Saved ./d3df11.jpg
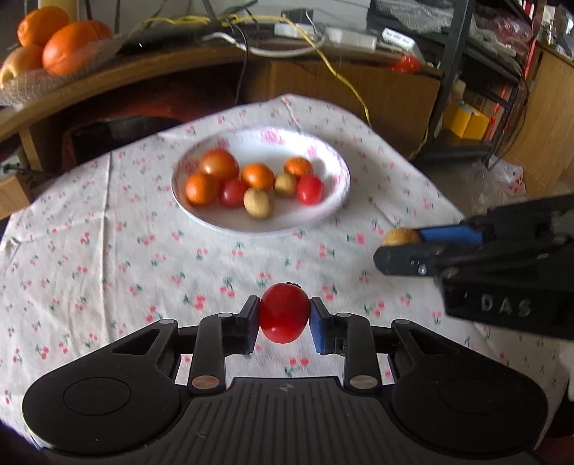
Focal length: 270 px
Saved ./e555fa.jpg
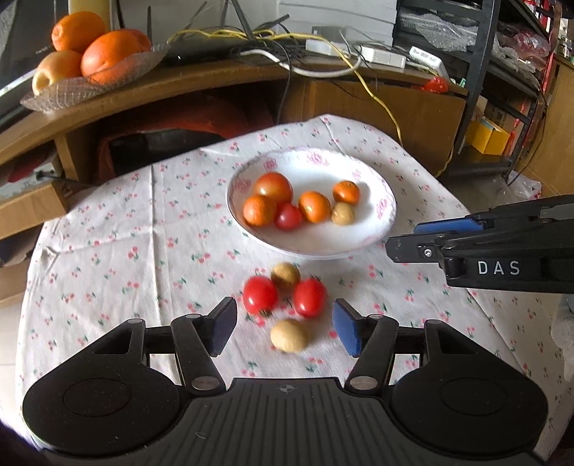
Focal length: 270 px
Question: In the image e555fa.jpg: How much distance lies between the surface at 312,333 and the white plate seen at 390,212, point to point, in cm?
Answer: Roughly 14.6 centimetres.

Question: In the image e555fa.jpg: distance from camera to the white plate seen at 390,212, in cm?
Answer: Roughly 26.2 centimetres.

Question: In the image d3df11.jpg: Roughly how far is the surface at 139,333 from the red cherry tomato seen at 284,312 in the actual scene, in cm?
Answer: Roughly 7.5 centimetres.

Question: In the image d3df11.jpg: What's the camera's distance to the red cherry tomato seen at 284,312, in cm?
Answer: Roughly 13.5 centimetres.

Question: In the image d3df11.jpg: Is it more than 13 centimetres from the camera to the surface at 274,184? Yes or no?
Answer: Yes.

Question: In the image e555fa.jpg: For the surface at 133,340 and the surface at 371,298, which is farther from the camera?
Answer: The surface at 371,298.

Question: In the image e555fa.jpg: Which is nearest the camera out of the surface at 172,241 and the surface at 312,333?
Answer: The surface at 312,333.

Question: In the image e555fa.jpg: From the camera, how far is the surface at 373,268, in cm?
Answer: Roughly 25.4 centimetres.

